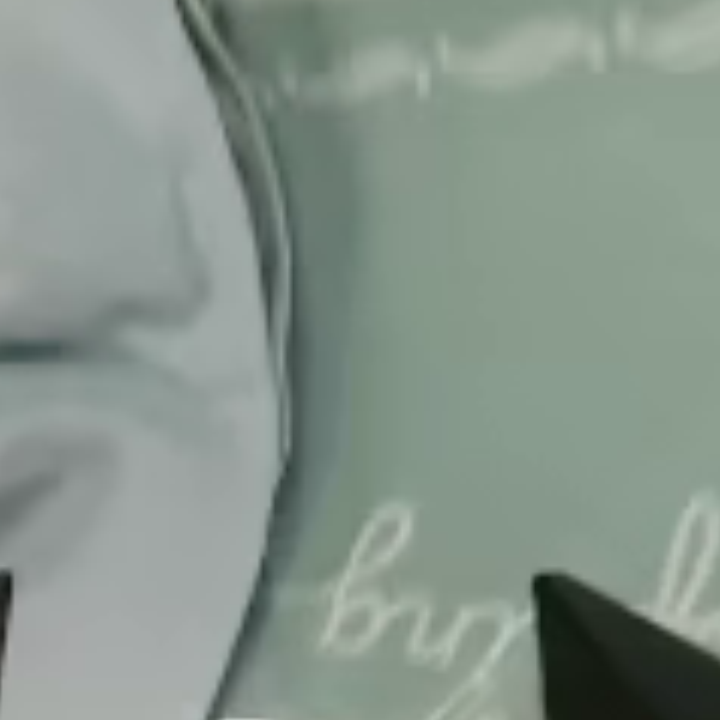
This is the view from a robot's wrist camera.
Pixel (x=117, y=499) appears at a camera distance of 327 mm.
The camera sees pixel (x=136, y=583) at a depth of 331 mm.
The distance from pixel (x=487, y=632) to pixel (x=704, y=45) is 130 mm.
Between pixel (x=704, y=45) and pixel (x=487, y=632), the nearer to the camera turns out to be pixel (x=704, y=45).
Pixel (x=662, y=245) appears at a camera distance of 263 mm.
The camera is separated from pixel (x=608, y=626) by 176 mm.
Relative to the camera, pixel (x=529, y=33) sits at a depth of 264 mm.
